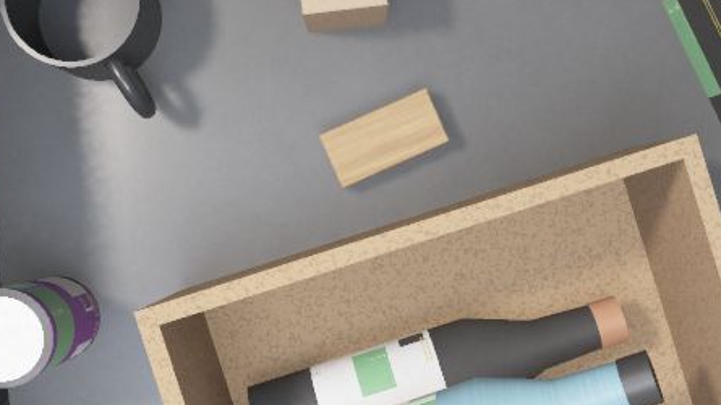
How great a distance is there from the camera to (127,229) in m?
0.833

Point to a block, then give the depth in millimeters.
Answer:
(384, 138), 809 millimeters

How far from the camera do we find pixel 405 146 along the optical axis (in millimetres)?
809

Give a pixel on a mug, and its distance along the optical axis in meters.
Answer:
(83, 8), 0.830 meters

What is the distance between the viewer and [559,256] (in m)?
0.830

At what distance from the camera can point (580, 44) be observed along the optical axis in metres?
0.833

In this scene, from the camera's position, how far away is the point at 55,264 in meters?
0.833

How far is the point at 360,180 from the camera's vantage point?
82.1cm

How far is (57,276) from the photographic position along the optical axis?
827mm
